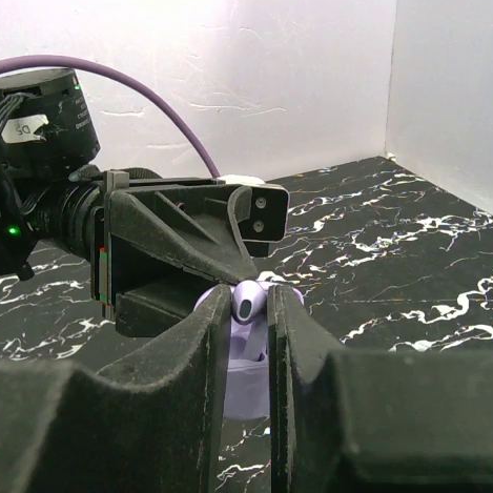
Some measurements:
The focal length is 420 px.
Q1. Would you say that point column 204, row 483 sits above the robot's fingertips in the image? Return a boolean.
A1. False.

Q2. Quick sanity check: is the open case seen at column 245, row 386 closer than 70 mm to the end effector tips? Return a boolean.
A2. true

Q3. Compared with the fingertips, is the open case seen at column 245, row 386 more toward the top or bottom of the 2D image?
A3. The open case seen at column 245, row 386 is closer to the bottom edge than the fingertips.

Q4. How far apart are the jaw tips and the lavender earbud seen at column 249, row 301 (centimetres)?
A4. The lavender earbud seen at column 249, row 301 is 0.5 cm away.

